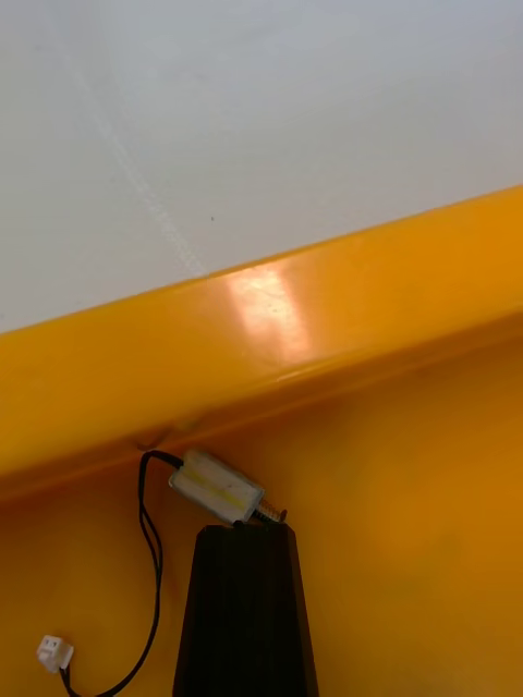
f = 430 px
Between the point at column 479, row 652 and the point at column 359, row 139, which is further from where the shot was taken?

the point at column 359, row 139

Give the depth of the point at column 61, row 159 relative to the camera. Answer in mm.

about 125 millimeters

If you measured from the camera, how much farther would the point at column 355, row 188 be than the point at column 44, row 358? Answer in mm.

about 78 millimeters

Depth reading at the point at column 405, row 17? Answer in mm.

about 138 millimeters

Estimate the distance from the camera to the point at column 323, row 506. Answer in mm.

about 110 millimeters

